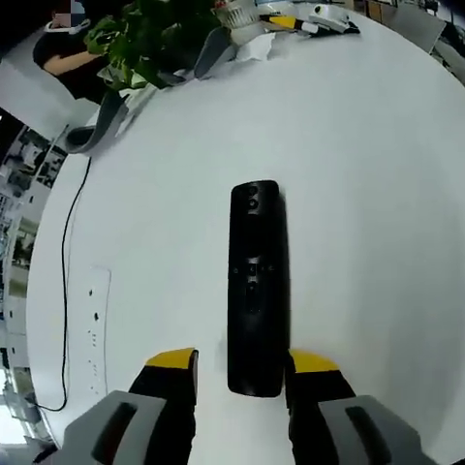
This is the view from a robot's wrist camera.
1. How wide does the hand have to open to take the long black remote control, in m? Answer in JSON.
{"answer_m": 0.037}
